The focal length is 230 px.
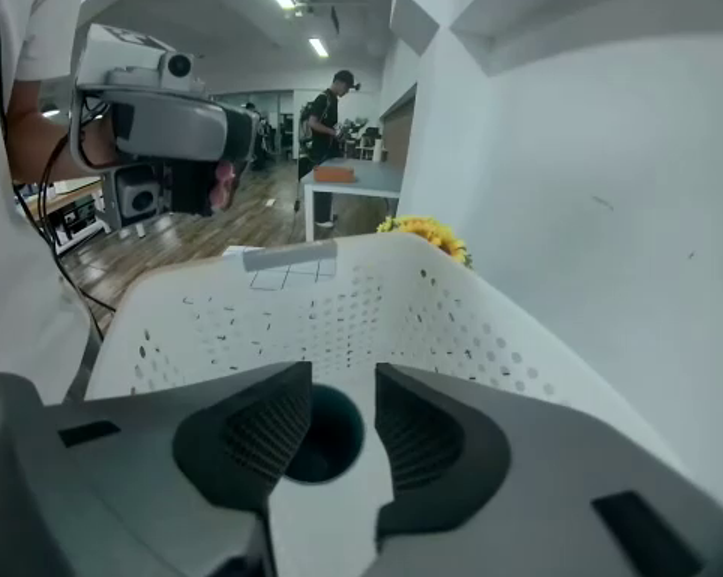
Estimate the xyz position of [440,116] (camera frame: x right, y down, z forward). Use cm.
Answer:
(29.6, -59.7, 63.5)

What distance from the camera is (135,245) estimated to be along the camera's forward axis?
1.825m

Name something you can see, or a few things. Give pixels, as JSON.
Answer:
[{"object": "dark round cup", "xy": [318, 436]}]

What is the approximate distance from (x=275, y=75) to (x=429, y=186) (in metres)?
6.284

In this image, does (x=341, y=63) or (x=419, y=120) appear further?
(x=341, y=63)

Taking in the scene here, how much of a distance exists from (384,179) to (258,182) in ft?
11.043

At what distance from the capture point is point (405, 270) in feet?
0.810

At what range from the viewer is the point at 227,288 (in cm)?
17.2

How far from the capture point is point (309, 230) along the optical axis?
5.034ft

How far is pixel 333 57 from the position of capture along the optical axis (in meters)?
3.636

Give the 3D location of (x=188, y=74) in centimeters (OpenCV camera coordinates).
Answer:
(-12.4, -14.9, 8.7)

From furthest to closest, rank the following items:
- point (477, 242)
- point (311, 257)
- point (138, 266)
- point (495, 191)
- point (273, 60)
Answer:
point (273, 60) → point (138, 266) → point (477, 242) → point (495, 191) → point (311, 257)

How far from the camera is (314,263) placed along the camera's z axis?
200mm

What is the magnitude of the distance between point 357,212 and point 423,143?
91.93 inches

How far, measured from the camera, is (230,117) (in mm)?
70

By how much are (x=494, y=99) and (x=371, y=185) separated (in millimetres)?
956

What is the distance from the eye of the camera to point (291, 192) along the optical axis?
340.0cm
